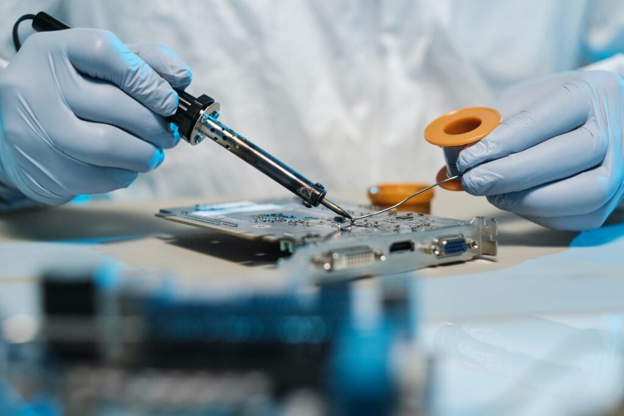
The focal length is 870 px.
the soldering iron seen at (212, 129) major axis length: 0.225 meters
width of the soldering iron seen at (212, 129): 0.027 meters
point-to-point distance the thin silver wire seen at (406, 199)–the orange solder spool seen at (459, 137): 0.052 meters
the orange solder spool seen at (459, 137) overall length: 0.050 meters
